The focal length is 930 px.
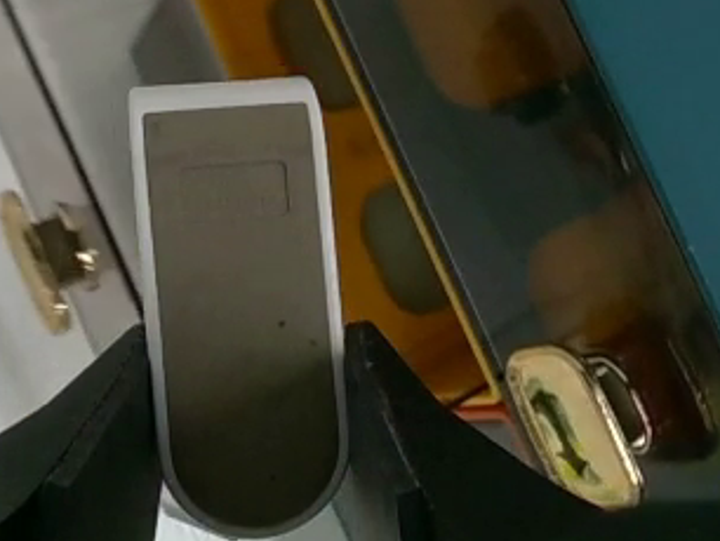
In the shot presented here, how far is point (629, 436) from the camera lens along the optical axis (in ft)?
0.646

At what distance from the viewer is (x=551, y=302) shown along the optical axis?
0.214 m

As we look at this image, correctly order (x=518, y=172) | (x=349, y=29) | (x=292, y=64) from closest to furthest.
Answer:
(x=518, y=172)
(x=349, y=29)
(x=292, y=64)

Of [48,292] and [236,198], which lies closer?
[236,198]

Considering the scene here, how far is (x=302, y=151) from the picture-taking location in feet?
0.424

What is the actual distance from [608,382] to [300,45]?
0.166 metres

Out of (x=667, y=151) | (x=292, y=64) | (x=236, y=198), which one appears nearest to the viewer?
(x=236, y=198)

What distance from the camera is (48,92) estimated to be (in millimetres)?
203

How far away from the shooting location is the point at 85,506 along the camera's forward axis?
0.095m

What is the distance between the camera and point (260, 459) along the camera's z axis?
133 millimetres

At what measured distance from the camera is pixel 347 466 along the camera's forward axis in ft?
0.450

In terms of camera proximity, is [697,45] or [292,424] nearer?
[292,424]

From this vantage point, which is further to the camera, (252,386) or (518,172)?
(518,172)

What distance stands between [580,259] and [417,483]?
12.5cm

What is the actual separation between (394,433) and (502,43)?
118 mm

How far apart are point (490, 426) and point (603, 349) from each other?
5.7 cm

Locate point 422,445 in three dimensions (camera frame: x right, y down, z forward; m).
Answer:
(0.006, 0.017, 0.094)

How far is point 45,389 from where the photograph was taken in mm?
339

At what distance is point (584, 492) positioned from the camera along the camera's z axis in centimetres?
20.5

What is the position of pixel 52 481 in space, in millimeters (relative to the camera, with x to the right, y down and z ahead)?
(-28, 19, 85)

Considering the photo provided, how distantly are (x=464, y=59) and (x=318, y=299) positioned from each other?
9.4 cm

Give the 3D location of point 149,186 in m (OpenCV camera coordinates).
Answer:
(-0.029, -0.012, 0.126)
